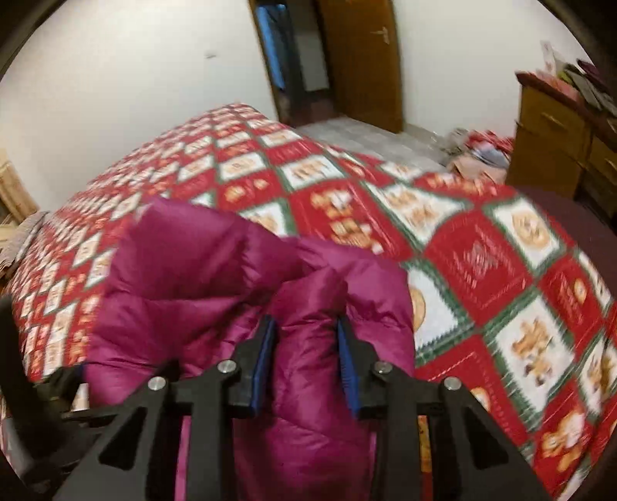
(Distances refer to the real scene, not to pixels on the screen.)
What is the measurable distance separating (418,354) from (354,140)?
1978mm

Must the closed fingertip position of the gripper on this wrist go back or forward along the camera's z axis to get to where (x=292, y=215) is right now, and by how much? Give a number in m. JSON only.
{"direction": "forward", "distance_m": 0.122}

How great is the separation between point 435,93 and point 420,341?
1851 mm

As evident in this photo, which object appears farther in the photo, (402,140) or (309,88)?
(309,88)

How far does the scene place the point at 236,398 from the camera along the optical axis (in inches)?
2.46

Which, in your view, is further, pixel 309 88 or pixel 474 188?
pixel 309 88

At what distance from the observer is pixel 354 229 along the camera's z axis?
221mm

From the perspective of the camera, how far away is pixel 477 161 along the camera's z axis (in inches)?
35.36

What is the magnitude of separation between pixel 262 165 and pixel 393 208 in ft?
0.73

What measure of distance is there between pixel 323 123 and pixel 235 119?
1.87 metres

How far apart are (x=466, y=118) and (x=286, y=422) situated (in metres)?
1.78

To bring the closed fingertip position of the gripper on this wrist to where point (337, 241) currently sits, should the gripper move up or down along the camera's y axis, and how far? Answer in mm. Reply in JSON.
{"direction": "up", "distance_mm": 58}

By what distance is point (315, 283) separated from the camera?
0.360ft

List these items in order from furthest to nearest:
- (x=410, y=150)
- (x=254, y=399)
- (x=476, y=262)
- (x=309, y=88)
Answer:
(x=309, y=88)
(x=410, y=150)
(x=476, y=262)
(x=254, y=399)

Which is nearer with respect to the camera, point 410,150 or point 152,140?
point 152,140

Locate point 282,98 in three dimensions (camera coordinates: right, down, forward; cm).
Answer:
(-19.7, -162.5, 191.3)

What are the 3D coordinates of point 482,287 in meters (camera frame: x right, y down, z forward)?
(0.133, 0.017, 0.138)

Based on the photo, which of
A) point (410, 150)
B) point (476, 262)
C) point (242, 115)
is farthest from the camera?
point (410, 150)

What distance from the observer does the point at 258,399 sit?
65 millimetres

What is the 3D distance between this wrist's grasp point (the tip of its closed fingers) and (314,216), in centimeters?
14.3

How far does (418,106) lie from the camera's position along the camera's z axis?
54.59 inches

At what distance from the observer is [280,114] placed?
6.239 feet

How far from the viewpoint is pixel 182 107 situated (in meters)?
1.47

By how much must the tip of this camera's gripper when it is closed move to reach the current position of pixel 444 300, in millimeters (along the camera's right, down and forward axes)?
(96, -12, 11)

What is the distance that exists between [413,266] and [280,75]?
148.21 inches

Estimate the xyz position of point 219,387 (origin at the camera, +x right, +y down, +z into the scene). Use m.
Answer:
(-0.025, 0.038, 0.063)

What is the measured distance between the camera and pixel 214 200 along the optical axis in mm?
311
